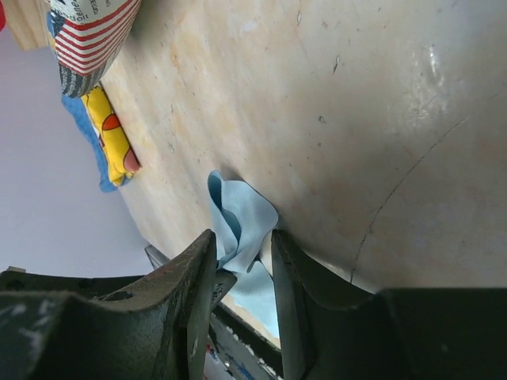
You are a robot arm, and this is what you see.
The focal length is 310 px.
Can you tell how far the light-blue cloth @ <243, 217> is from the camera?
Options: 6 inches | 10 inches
6 inches
